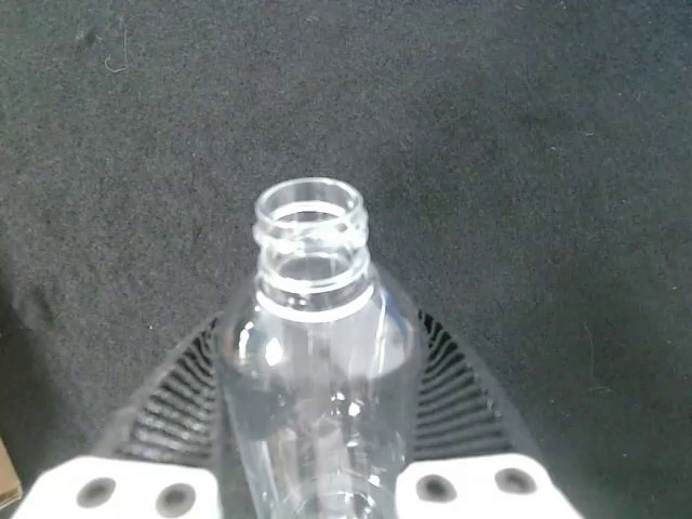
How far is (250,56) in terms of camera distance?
215 mm

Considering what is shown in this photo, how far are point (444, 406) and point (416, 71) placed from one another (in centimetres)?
15.1

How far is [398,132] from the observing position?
203 mm

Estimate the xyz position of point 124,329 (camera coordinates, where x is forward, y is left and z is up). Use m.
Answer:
(0.208, 0.090, -0.032)

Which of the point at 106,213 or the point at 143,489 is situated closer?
the point at 143,489

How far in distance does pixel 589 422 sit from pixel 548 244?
2.65 inches

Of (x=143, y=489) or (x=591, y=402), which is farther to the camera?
(x=591, y=402)

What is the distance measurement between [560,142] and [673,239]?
0.055m

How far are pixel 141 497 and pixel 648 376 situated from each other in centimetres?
17.9

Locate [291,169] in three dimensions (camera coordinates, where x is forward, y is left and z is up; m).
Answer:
(0.207, 0.020, 0.036)

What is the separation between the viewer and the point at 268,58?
0.701 feet

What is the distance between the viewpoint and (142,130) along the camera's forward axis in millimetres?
218

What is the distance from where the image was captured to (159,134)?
216 mm

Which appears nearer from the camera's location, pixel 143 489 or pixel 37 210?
pixel 143 489

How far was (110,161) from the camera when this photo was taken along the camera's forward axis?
218mm

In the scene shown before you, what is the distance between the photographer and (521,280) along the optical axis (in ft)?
0.626

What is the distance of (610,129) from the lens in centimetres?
19.2

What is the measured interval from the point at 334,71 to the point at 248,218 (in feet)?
0.238

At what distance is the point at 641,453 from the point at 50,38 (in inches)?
11.95

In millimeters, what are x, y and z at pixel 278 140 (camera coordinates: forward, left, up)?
(209, 26, 48)

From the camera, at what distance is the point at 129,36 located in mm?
223
